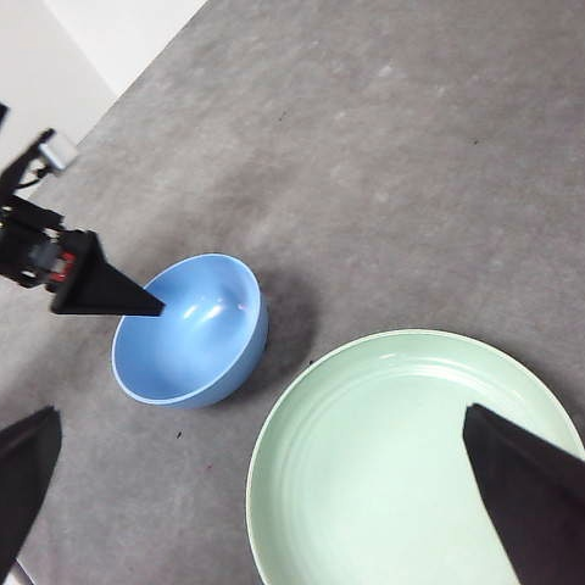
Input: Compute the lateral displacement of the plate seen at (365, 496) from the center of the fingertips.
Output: 64 millimeters to the right
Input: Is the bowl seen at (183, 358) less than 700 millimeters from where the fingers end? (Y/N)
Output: Y
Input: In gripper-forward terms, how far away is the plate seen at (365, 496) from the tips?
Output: 170 millimeters
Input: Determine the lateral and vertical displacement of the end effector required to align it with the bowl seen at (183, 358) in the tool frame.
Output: 66 millimeters to the left, then 149 millimeters down
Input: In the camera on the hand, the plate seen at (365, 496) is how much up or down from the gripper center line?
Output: 172 millimeters down
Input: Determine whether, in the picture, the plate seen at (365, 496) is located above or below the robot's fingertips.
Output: below
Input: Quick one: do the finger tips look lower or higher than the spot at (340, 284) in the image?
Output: lower
